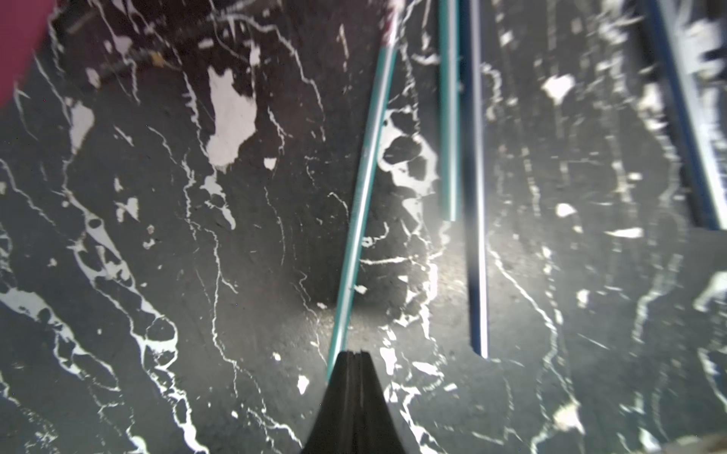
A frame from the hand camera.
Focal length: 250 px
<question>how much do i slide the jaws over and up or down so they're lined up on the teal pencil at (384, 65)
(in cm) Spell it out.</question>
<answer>One centimetre to the right, ten centimetres up</answer>
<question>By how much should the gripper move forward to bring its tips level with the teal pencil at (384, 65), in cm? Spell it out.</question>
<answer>Six centimetres</answer>
